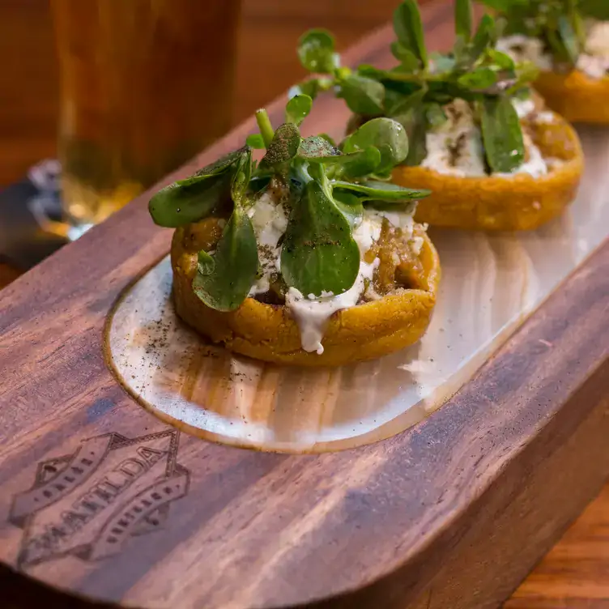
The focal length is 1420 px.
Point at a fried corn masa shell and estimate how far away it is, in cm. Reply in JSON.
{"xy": [283, 330], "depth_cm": 34.8}
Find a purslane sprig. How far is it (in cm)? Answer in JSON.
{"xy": [307, 203], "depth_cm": 34.2}
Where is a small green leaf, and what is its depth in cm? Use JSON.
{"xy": [318, 245], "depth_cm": 34.0}
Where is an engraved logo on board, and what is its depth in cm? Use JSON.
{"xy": [99, 496], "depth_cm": 31.6}
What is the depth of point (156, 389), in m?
0.346
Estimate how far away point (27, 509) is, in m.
0.312
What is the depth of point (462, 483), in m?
0.327
